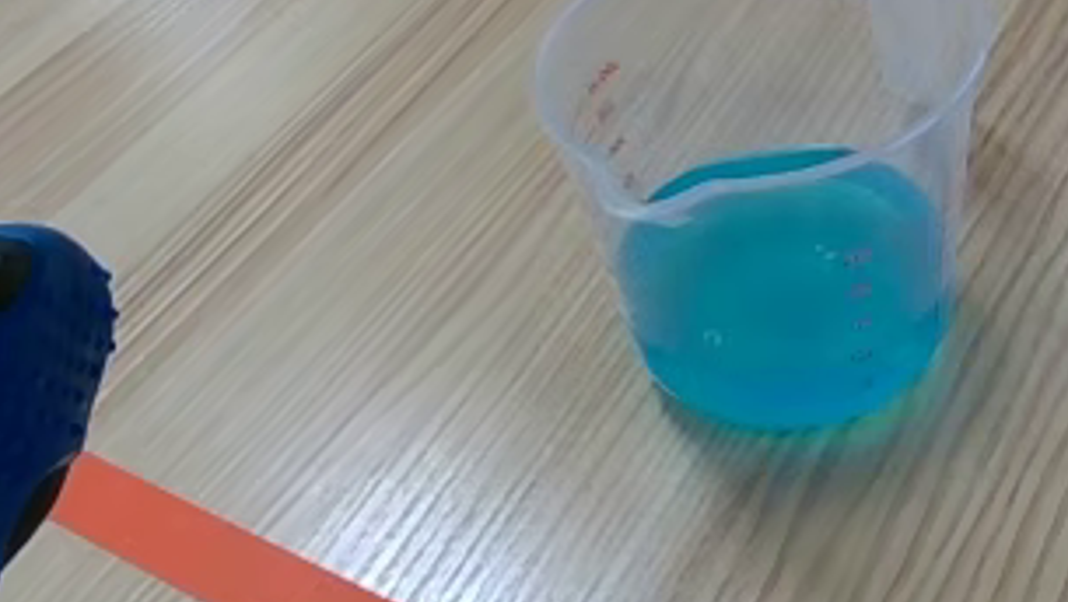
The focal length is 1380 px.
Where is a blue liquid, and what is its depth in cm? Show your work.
Position in the image: (789, 306)
Edges: (633, 338), (942, 275)
Size in pixels = √((942 − 633)² + (338 − 275)²) = 315 px
Real size ≈ 6.8 cm
Depth = focal length × real size / size in pixels = 1380 × 6.8 / 315 = 29.8 cm
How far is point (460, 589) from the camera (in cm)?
30.3
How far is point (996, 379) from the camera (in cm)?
31.4
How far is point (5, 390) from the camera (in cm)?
9.7
